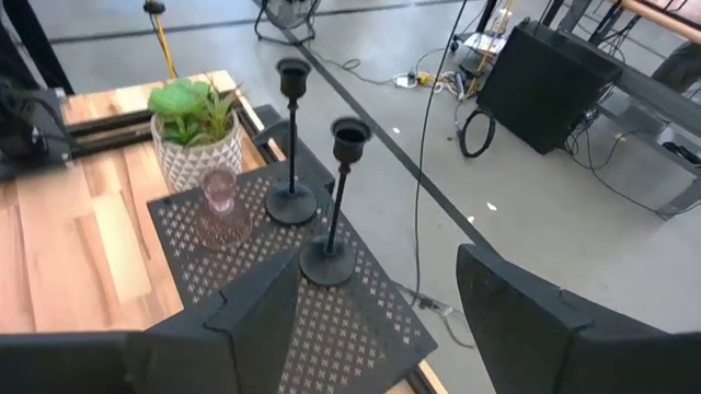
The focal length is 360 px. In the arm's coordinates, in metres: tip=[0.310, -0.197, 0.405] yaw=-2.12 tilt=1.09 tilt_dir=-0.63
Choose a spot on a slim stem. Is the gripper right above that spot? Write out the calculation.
Slim stem: at (344, 169)
Going straight down, the gripper lands: below the image
Error right in the image ≈ 0.004 m
Error up in the image ≈ 0.158 m
Image right, in the arm's axes = (cos(yaw), sin(yaw)) = (cos(-2.12), sin(-2.12)) = (-0.522, -0.853)
Image up, in the arm's axes = (-sin(yaw), cos(yaw)) = (0.853, -0.522)
Move = error right × image right + error up × image up = 0.004 × (-0.522, -0.853) + 0.158 × (0.853, -0.522) = (0.133, -0.086) m
Goal = tip + move = (0.310, -0.197) + (0.133, -0.086) = (0.443, -0.283) m
Length of the move = √(0.133² + (-0.086)²) = 0.158 m
Lined up (within 0.02 m)? 0.158 ≥ 0.02, so no
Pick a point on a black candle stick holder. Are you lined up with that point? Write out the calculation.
Black candle stick holder: at (290, 198)
Going straight down, the gripper lands: below the image
Error right in the image ≈ -0.045 m
Error up in the image ≈ 0.248 m
Image right, in the arm's axes = (cos(yaw), sin(yaw)) = (cos(-2.12), sin(-2.12)) = (-0.522, -0.853)
Image up, in the arm's axes = (-sin(yaw), cos(yaw)) = (0.853, -0.522)
Move = error right × image right + error up × image up = -0.045 × (-0.522, -0.853) + 0.248 × (0.853, -0.522) = (0.235, -0.091) m
Goal = tip + move = (0.310, -0.197) + (0.235, -0.091) = (0.545, -0.288) m
Length of the move = √(0.235² + (-0.091)²) = 0.252 m
Lined up (within 0.02 m)? 0.252 ≥ 0.02, so no
